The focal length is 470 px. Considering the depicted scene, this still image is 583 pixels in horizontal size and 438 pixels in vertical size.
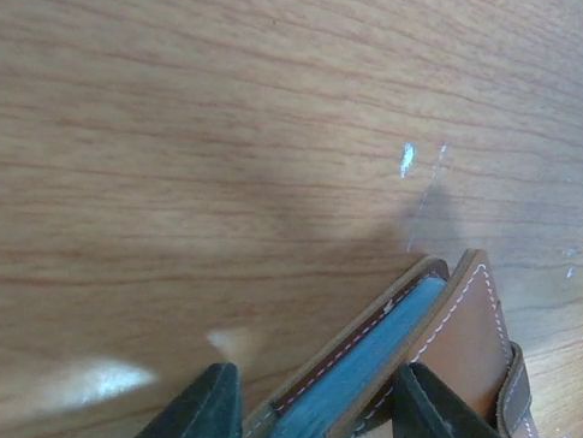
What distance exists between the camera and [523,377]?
0.447 feet

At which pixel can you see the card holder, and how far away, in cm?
[457,329], 10.9 cm

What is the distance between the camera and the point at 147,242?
82 mm

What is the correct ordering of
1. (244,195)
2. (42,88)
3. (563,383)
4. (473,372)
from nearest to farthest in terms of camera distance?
(42,88), (244,195), (473,372), (563,383)

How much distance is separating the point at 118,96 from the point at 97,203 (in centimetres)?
1.7

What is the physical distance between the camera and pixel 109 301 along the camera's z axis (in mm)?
81

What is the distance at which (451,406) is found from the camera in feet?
0.237

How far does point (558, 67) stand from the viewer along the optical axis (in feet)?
0.466

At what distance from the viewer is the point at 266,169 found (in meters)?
0.092

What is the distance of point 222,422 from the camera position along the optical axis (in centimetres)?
8.3

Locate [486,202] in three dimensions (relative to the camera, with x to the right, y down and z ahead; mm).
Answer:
(57, -5, 135)

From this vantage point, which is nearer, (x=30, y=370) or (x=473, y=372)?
(x=30, y=370)

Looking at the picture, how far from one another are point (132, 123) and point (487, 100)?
95 millimetres

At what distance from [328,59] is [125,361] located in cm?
7.0

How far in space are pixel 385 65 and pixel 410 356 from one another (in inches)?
2.49

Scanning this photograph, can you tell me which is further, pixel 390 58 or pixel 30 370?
pixel 390 58

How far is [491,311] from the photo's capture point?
118mm

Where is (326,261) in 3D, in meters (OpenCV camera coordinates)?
(0.008, 0.010, 0.106)
